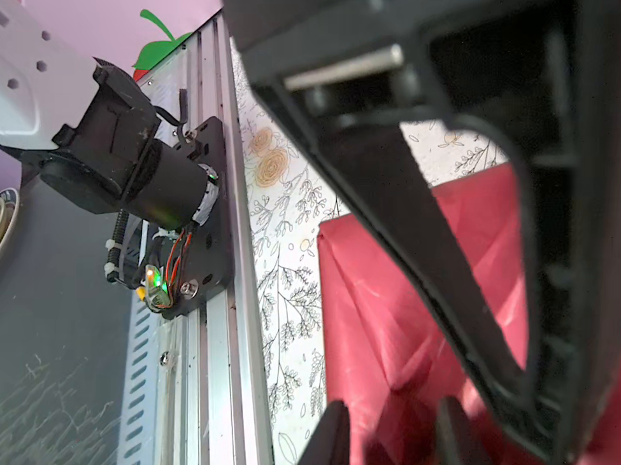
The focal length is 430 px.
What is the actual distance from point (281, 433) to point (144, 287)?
181mm

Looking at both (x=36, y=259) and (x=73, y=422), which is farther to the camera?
(x=36, y=259)

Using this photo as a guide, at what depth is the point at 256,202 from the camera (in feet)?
1.289

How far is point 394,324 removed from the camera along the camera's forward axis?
106 millimetres

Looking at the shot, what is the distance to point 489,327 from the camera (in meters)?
0.072

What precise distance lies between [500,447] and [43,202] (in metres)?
0.725

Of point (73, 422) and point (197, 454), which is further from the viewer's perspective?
point (73, 422)

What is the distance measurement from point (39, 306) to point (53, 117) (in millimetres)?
318

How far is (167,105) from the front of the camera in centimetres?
58.5

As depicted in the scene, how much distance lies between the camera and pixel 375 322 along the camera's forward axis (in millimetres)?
108

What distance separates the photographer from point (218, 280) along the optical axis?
14.45 inches

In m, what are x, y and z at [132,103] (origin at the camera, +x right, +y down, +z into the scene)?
(-0.127, -0.092, 0.343)

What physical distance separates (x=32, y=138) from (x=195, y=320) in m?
0.166

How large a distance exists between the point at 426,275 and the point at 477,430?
0.137 feet

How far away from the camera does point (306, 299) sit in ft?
1.032

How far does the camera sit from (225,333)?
0.353 m

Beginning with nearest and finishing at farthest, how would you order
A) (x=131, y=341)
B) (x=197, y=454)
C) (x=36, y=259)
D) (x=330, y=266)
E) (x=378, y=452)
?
(x=378, y=452) < (x=330, y=266) < (x=197, y=454) < (x=131, y=341) < (x=36, y=259)

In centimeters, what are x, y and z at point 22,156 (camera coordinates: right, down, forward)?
(-18.2, -4.9, 31.9)

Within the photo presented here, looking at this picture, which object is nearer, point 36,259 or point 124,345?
point 124,345

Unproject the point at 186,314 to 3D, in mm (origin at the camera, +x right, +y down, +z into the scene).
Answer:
(-96, 61, 390)

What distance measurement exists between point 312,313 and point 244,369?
6.3cm

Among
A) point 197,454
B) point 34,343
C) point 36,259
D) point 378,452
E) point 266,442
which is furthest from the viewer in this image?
point 36,259

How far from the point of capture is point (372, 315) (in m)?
0.109
